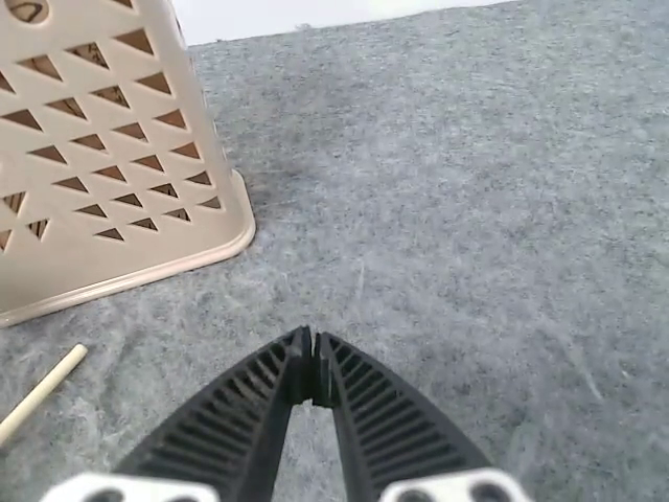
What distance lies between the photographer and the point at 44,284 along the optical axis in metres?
0.219

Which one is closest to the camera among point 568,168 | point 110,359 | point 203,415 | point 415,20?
point 203,415

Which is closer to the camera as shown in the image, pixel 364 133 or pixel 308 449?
pixel 308 449

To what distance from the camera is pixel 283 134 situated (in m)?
0.305

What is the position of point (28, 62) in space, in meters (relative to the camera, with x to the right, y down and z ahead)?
(-0.106, -0.064, 0.157)

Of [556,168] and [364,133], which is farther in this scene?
[364,133]

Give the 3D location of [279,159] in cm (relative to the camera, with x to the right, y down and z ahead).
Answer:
(-4.0, -5.6, 28.5)

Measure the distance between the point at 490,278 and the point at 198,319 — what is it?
0.431 feet

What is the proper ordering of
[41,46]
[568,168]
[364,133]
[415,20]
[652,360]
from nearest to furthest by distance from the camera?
1. [41,46]
2. [652,360]
3. [568,168]
4. [364,133]
5. [415,20]

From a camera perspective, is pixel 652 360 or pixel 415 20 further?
pixel 415 20

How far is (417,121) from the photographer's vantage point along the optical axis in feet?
0.974

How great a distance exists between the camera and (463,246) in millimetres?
219

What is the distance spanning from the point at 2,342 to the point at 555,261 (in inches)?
9.95

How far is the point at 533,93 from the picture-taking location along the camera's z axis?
11.72 inches

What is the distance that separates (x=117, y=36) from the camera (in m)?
0.162

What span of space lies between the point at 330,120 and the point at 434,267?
0.468 feet

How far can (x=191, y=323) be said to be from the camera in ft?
0.692

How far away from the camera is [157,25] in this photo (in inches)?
6.52

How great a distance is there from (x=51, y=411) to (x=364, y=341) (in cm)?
13.1

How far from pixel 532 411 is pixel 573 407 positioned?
0.57 inches

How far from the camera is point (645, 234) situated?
0.215 metres

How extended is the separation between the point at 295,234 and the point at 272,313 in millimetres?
45

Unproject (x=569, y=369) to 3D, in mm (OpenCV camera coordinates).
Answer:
(85, 45, 180)
